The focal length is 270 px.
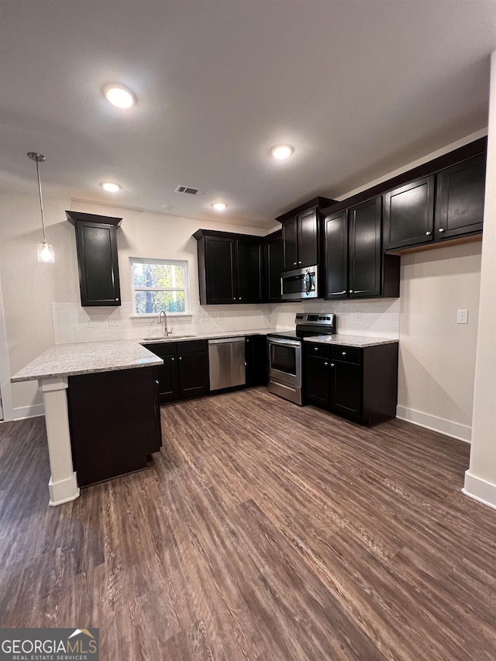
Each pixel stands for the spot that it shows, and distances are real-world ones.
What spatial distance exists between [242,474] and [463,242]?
277 centimetres

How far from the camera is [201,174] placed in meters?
2.98

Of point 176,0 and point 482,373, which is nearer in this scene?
point 176,0

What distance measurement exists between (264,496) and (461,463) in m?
1.65

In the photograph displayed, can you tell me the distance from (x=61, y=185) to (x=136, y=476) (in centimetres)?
328

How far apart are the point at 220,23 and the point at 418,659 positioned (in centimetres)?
291

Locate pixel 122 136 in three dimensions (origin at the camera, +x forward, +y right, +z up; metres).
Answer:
(2.26, -1.04, 1.61)

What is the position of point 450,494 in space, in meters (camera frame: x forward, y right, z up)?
(1.87, 1.39, -1.13)

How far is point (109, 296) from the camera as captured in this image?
369cm

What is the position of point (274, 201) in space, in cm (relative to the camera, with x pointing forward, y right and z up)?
(382, 37, 181)

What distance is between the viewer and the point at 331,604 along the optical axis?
1201 mm

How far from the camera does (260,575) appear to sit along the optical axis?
1343 mm

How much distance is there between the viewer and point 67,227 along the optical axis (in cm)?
362

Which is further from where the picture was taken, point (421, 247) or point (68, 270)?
point (68, 270)

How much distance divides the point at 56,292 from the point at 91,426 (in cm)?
240

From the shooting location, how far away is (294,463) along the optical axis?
7.55 feet

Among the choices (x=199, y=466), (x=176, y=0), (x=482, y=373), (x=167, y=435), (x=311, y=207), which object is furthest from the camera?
(x=311, y=207)

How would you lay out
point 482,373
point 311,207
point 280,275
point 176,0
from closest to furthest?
point 176,0, point 482,373, point 311,207, point 280,275

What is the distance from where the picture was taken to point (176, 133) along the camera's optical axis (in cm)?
226

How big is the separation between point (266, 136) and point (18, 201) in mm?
3143

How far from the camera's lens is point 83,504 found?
1.87m

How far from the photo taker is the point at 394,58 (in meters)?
1.61

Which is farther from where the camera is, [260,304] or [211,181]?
[260,304]
